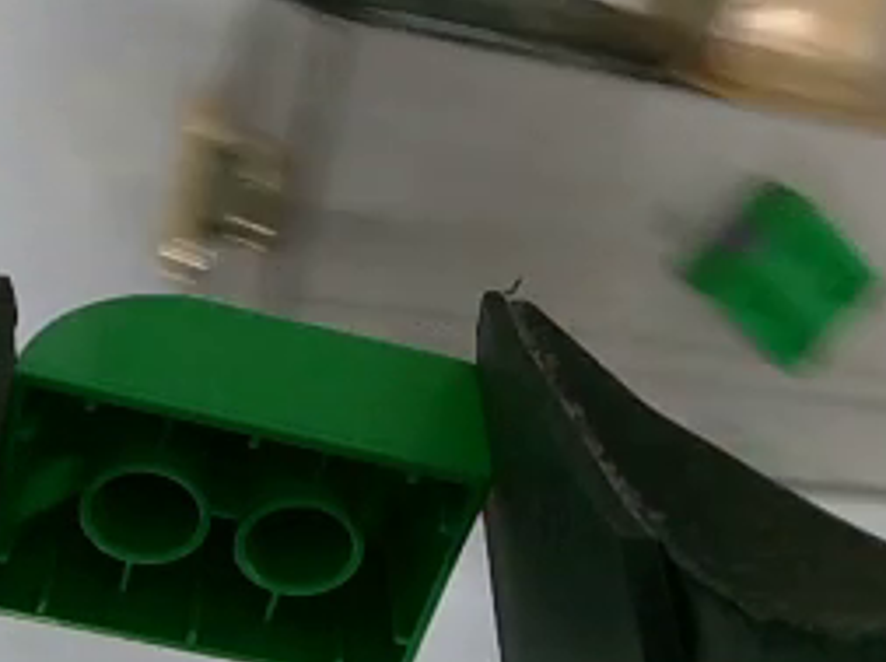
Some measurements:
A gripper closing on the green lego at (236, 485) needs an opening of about 1.7 inches.
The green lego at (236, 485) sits 5.1 inches from the camera.
